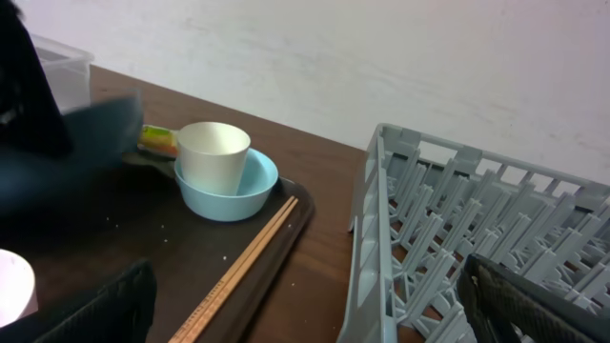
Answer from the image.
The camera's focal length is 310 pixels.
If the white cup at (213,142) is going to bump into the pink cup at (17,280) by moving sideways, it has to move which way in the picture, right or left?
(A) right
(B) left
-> (B)
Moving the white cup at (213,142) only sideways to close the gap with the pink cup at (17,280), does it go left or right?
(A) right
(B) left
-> (B)
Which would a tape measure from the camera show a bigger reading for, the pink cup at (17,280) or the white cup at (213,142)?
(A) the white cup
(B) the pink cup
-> (A)
